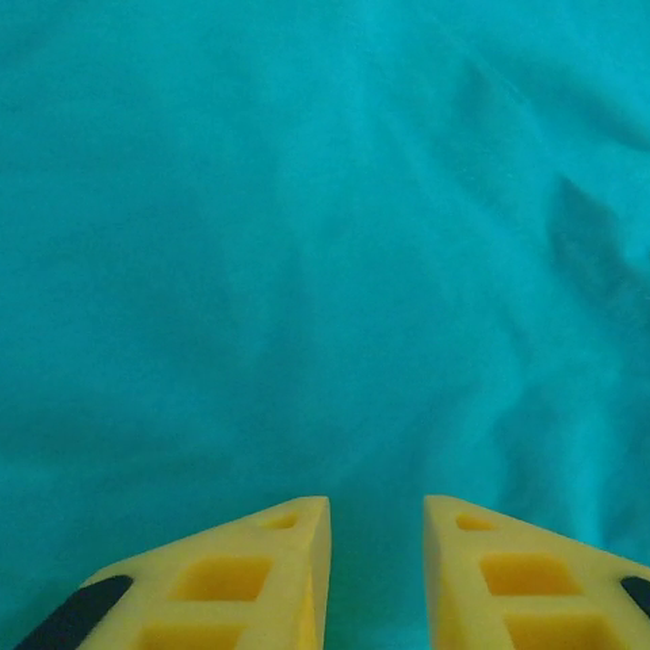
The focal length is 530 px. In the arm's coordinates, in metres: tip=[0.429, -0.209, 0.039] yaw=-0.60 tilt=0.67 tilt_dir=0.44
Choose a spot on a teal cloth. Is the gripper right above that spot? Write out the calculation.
Teal cloth: pixel (371, 253)
Going straight down, the gripper lands at: (351, 510)
Offset right in the image ≈ 0.005 m
Offset up in the image ≈ 0.052 m
Image right, in the arm's axes = (cos(yaw), sin(yaw)) = (cos(-0.60), sin(-0.60)) = (0.825, -0.565)
Image up, in the arm's axes = (-sin(yaw), cos(yaw)) = (0.565, 0.825)
Move = offset right × image right + offset up × image up = 0.005 × (0.825, -0.565) + 0.052 × (0.565, 0.825) = (0.034, 0.040) m
Target = tip + move = (0.429, -0.209) + (0.034, 0.040) = (0.463, -0.169) m
Distance to move = √(0.034² + 0.040²) = 0.052 m
Lined up (within 0.02 m)? 0.052 ≥ 0.02, so no
